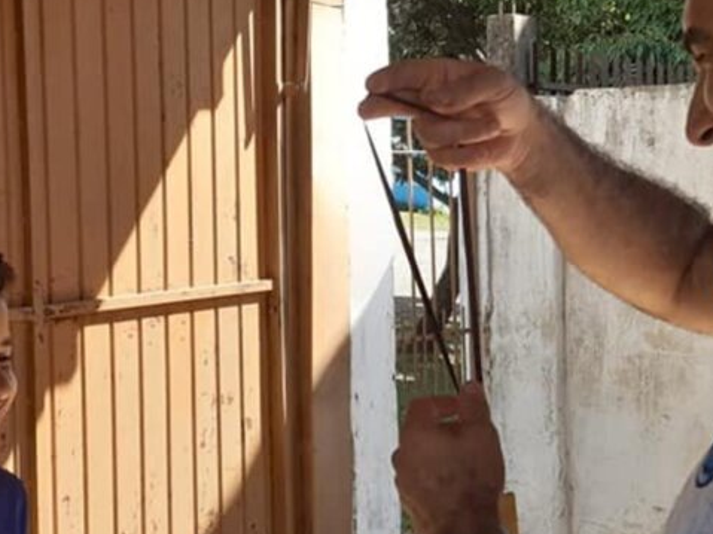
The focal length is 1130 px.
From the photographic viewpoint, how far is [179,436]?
13.1 ft

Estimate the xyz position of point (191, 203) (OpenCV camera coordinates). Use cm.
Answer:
(-59, -23, 401)

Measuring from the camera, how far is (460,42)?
39.1 ft

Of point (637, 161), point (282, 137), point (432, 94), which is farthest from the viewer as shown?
point (637, 161)

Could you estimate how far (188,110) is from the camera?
399 cm

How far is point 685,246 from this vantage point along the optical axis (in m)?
2.11

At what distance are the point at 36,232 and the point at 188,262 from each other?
0.70 m

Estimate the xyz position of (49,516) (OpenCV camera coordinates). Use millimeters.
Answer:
(-976, 801, 3513)

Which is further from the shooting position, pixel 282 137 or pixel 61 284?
pixel 282 137

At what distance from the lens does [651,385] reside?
515 centimetres

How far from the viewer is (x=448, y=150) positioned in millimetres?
1877

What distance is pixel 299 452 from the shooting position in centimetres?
446

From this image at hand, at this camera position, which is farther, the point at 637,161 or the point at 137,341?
the point at 637,161

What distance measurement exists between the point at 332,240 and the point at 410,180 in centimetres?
53

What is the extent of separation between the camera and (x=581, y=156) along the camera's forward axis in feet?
6.92

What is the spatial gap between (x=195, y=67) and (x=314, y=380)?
1.30 metres

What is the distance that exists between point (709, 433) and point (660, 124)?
1.33 m

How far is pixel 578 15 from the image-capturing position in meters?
9.98

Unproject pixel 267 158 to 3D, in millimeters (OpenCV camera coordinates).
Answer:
(-344, -417, 4326)

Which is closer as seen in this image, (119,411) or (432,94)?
(432,94)

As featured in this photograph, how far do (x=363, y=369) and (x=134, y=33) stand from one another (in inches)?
67.4

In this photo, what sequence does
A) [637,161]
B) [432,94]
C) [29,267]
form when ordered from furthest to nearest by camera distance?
[637,161] → [29,267] → [432,94]

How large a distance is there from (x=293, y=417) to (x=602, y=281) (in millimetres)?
2415
